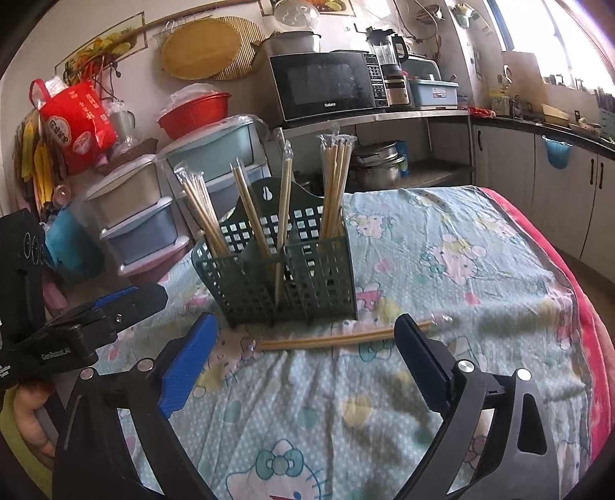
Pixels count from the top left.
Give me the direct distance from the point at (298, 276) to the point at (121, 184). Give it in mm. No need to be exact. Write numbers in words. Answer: seven hundred fifty-eight millimetres
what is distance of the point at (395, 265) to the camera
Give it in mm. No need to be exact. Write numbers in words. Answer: three hundred twenty-seven millimetres
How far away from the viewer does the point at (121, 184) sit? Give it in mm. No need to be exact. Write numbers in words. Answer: five hundred ninety-seven millimetres
